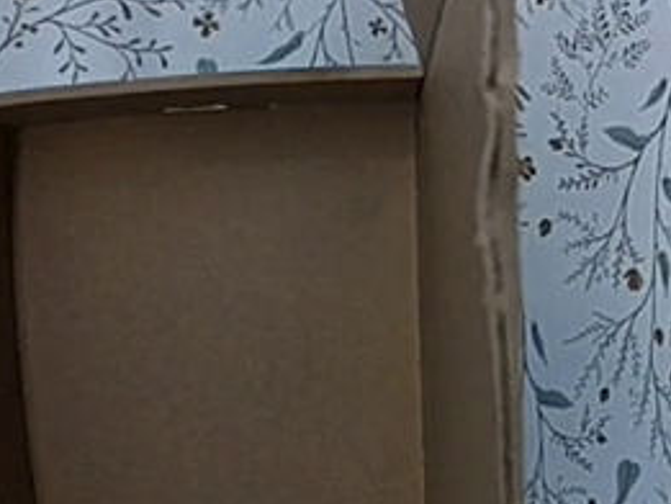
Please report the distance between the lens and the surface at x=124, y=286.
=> ~359 millimeters.
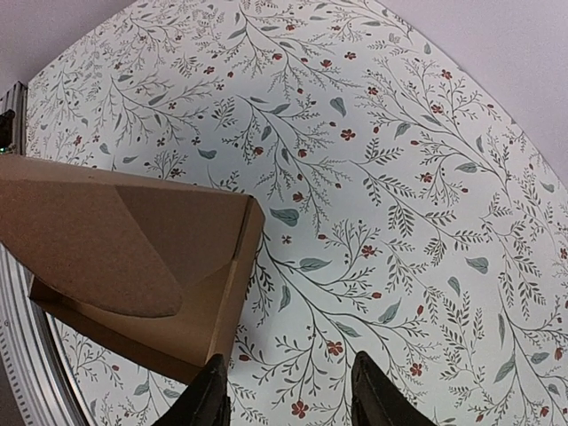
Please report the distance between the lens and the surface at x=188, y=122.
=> ~390 millimeters.
